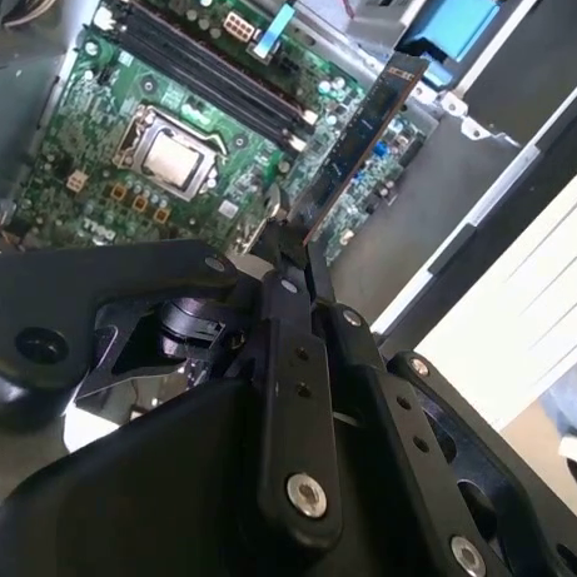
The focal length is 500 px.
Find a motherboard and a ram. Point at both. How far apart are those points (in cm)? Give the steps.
Motherboard: pixel (90, 190), depth ≈ 38.6 cm
Ram: pixel (358, 139), depth ≈ 15.4 cm
Offset across the image ≈ 17.2 cm
Depth offset = 38.6 - 15.4 = 23.2 cm
Straight-line distance = √(offset across the image² + depth offset²) = √(17.2² + 23.2²) = 28.9 cm
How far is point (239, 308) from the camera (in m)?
0.113
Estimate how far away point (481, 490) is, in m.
0.095
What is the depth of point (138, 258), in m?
0.098
